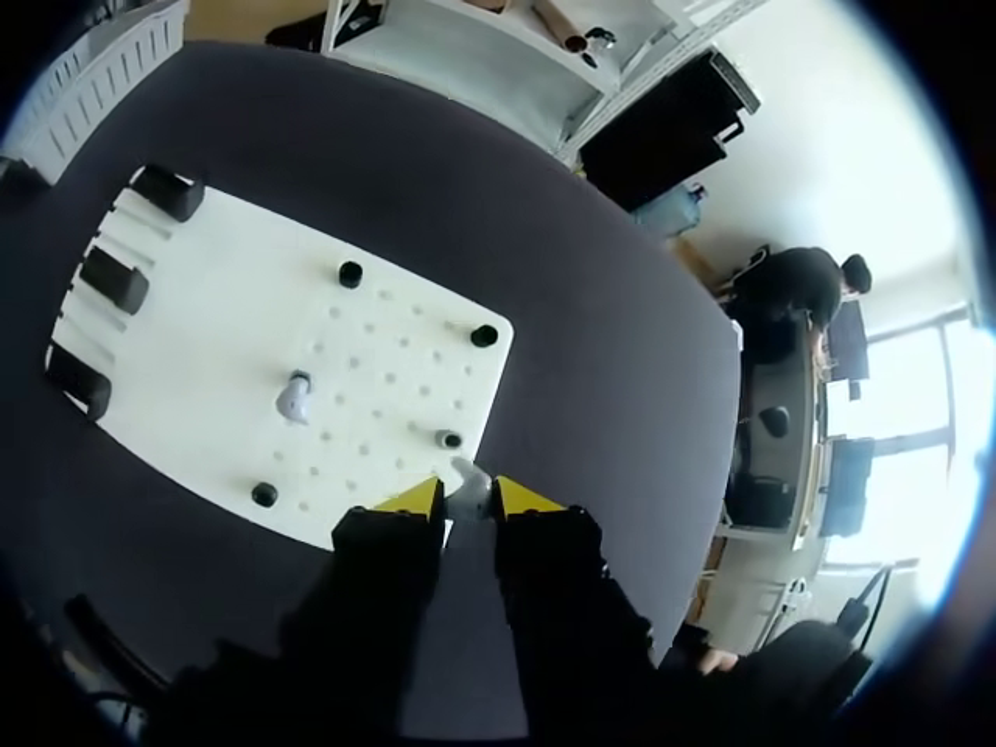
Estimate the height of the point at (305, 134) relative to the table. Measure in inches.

0.0 in

